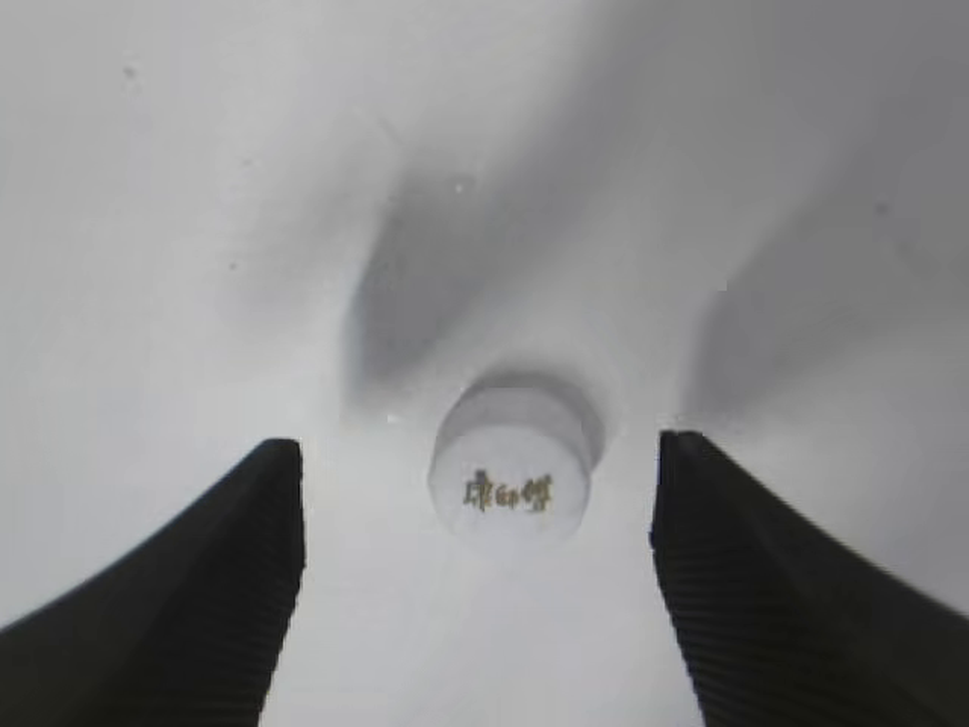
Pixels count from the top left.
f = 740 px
1. What advance is still needed to bring the fingertips level with the cap at pixel (510, 479)?
0.007 m
2. Sideways, where's the cap at pixel (510, 479) compared to the fingertips?
right 0.005 m
